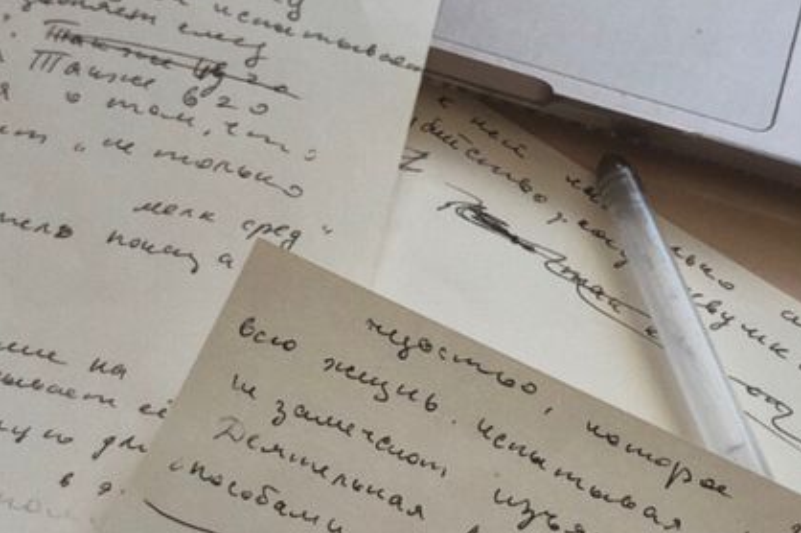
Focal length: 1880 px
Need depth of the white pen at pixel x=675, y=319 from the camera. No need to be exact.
approximately 38 cm
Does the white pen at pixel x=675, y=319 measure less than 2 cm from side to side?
yes
